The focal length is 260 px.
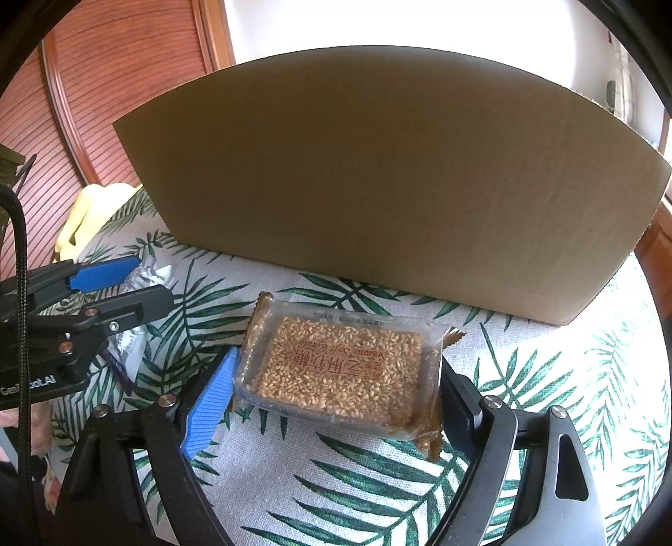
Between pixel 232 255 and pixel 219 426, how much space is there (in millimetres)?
117

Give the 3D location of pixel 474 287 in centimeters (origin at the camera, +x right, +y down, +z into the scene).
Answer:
(7.3, 0.5, 11.6)

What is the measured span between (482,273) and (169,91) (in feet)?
0.552

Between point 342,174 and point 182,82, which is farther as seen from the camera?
point 182,82

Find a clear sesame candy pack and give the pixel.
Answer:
(345, 366)

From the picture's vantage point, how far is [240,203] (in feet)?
0.412

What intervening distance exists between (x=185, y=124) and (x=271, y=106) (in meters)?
0.050

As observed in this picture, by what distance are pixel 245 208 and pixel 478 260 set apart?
11.7cm

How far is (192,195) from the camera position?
134 mm

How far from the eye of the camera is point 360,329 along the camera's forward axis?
10.6 centimetres

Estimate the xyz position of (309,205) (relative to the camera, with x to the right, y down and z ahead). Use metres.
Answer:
(-0.009, -0.032, 0.111)

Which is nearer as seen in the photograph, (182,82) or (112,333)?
(112,333)

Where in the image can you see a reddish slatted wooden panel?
(105, 105)

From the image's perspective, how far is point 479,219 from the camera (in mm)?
86

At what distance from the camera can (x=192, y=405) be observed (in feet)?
0.224

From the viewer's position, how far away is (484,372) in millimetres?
107

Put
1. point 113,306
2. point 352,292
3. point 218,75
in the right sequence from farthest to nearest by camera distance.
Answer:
point 352,292
point 113,306
point 218,75

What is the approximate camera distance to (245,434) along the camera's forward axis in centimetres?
10.1

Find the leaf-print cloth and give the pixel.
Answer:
(525,378)

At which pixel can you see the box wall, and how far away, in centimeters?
(378, 189), 9.3 centimeters

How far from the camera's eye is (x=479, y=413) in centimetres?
6.4
